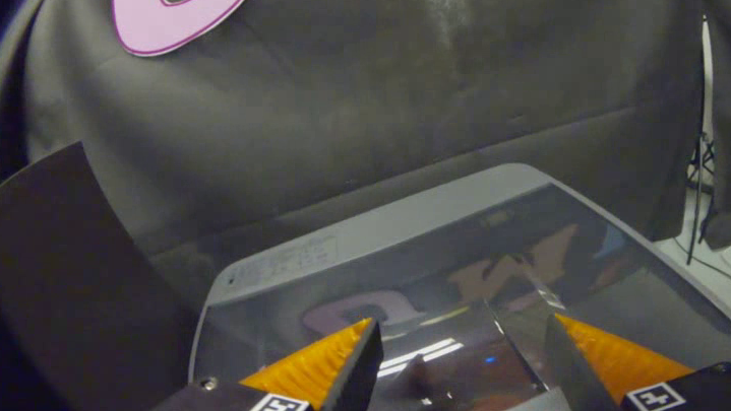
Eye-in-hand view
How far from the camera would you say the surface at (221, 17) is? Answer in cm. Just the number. 26.3
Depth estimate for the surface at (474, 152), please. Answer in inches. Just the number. 14.1
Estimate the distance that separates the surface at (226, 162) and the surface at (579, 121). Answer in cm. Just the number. 42.0
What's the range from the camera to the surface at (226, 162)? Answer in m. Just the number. 0.342
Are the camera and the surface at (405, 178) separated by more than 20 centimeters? yes
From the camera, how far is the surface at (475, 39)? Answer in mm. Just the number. 287
